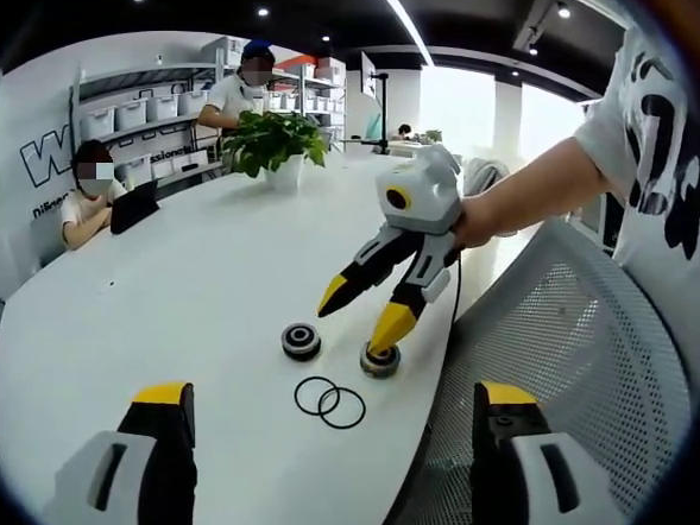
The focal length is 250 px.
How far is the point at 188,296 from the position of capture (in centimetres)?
33.6

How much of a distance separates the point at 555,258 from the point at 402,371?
19.8cm

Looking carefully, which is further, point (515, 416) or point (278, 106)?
point (278, 106)

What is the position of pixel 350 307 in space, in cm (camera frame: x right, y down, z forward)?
(0.0, 5.9, 33.1)

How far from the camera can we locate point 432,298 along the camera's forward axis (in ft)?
0.690

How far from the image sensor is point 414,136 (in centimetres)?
387.2

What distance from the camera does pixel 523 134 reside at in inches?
144.76

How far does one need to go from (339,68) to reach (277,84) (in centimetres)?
147.3

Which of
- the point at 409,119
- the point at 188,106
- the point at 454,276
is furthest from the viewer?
the point at 409,119

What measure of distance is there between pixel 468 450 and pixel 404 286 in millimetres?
161

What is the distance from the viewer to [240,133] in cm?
71.4

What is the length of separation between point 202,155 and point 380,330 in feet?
9.086

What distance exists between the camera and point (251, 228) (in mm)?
553

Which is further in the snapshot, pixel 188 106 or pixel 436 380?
pixel 188 106

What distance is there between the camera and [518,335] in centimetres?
20.0

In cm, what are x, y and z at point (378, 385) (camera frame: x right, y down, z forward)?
(2.9, 12.3, 23.0)

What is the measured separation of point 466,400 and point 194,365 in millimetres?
297

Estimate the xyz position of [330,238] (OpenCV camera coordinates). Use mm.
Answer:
(-39, -50, 509)

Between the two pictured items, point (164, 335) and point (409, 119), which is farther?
point (409, 119)

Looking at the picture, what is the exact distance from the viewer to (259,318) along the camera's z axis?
1.002 ft

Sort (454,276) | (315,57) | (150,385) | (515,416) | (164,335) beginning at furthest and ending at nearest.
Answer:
1. (315,57)
2. (454,276)
3. (164,335)
4. (150,385)
5. (515,416)

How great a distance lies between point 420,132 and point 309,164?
427.0cm

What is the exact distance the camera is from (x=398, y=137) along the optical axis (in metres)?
3.814
